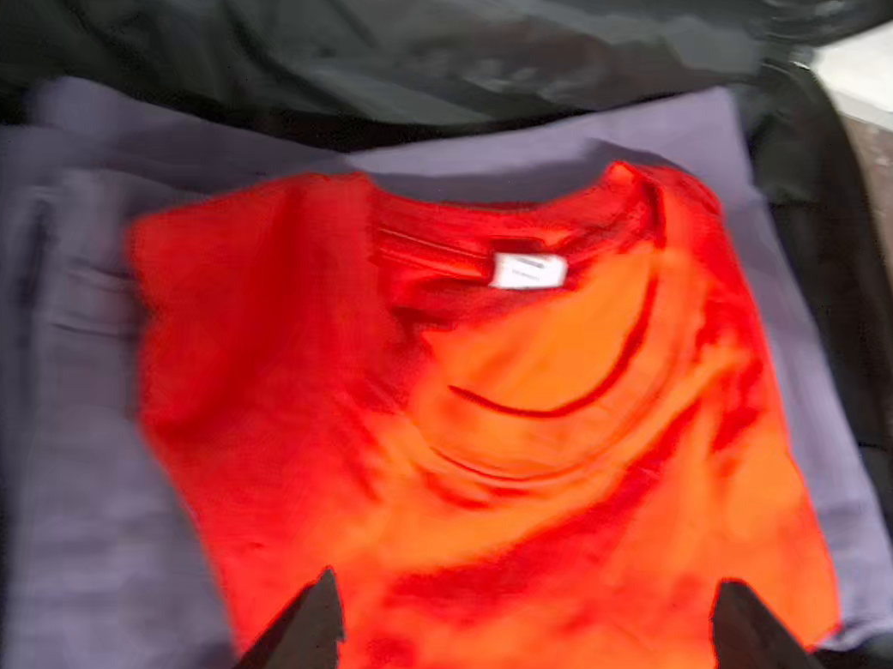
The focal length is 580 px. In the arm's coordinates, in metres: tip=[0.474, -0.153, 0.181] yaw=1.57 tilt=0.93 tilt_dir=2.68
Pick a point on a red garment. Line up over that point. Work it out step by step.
Red garment: at (526, 461)
Where the gripper would land: (365, 571)
Offset right in the image ≈ 0.059 m
Offset up in the image ≈ 0.030 m
Image right, in the arm's axes = (cos(yaw), sin(yaw)) = (cos(1.57), sin(1.57)) = (0.001, 1.000)
Image up, in the arm's axes = (-sin(yaw), cos(yaw)) = (-1.000, 0.001)
Move = offset right × image right + offset up × image up = 0.059 × (0.001, 1.000) + 0.030 × (-1.000, 0.001) = (-0.030, 0.059) m
Goal = tip + move = (0.474, -0.153) + (-0.030, 0.059) = (0.444, -0.094) m
Distance to move = √((-0.030)² + 0.059²) = 0.066 m
Lined up before moving (within 0.02 m)? 0.066 ≥ 0.02, so no
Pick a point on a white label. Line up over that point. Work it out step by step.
White label: at (521, 272)
Where the gripper would land: (365, 571)
Offset right in the image ≈ 0.052 m
Offset up in the image ≈ 0.095 m
Image right, in the arm's axes = (cos(yaw), sin(yaw)) = (cos(1.57), sin(1.57)) = (0.001, 1.000)
Image up, in the arm's axes = (-sin(yaw), cos(yaw)) = (-1.000, 0.001)
Move = offset right × image right + offset up × image up = 0.052 × (0.001, 1.000) + 0.095 × (-1.000, 0.001) = (-0.095, 0.052) m
Goal = tip + move = (0.474, -0.153) + (-0.095, 0.052) = (0.379, -0.101) m
Distance to move = √((-0.095)² + 0.052²) = 0.108 m
Lined up before moving (within 0.02 m)? 0.108 ≥ 0.02, so no
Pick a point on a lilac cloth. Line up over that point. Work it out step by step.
Lilac cloth: at (114, 622)
Where the gripper would land: (365, 571)
Offset right in the image ≈ -0.059 m
Offset up in the image ≈ -0.006 m
Image right, in the arm's axes = (cos(yaw), sin(yaw)) = (cos(1.57), sin(1.57)) = (0.001, 1.000)
Image up, in the arm's axes = (-sin(yaw), cos(yaw)) = (-1.000, 0.001)
Move = offset right × image right + offset up × image up = -0.059 × (0.001, 1.000) + (-0.006) × (-1.000, 0.001) = (0.006, -0.059) m
Goal = tip + move = (0.474, -0.153) + (0.006, -0.059) = (0.480, -0.212) m
Distance to move = √(0.006² + (-0.059)²) = 0.059 m
Lined up before moving (within 0.02 m)? 0.059 ≥ 0.02, so no
